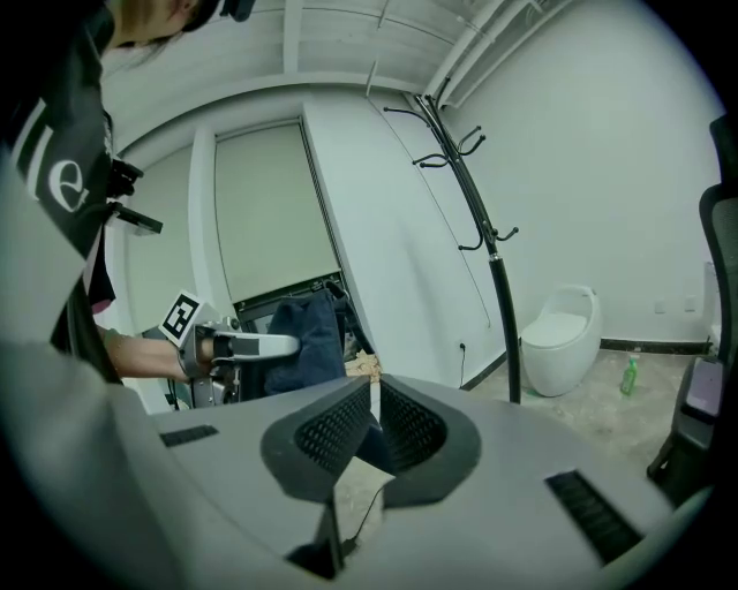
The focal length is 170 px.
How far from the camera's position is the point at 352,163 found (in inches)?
40.72

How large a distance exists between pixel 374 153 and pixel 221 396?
4.874 ft

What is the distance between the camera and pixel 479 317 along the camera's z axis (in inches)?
49.52

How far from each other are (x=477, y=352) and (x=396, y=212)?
124.2 centimetres

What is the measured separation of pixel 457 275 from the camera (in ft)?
3.980

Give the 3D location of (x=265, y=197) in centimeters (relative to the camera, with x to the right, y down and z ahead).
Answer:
(-75.8, -68.8, 107.1)

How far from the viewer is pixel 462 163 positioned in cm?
50.9

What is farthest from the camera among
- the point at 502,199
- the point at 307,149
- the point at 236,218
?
the point at 502,199

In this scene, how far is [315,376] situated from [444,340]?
1159 millimetres

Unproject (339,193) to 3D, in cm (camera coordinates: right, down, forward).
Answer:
(-19.0, -62.0, 100.0)

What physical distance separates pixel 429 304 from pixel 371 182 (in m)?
0.913

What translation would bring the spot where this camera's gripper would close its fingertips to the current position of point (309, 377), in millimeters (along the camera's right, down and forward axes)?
(-64, 48, 80)

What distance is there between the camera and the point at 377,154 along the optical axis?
1.091m

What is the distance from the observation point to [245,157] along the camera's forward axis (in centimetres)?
102.7

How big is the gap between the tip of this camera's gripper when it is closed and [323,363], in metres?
0.099

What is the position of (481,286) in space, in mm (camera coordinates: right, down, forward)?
(909, -45, 1283)

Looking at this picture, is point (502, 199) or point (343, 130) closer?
point (343, 130)

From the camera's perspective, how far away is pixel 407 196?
3.724ft

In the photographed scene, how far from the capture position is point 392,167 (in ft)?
3.667

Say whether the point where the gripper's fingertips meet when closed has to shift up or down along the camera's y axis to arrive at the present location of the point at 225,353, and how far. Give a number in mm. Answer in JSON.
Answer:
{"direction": "down", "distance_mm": 22}

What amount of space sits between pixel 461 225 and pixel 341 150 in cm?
106.9

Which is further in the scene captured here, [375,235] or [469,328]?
[469,328]

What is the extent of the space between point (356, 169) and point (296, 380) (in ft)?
4.154

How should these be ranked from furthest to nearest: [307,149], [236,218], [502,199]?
[502,199]
[307,149]
[236,218]

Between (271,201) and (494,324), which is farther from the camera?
(494,324)

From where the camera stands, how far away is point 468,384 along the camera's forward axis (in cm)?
117.2

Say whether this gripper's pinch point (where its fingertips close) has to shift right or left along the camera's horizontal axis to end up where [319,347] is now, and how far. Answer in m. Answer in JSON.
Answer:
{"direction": "left", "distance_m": 0.051}
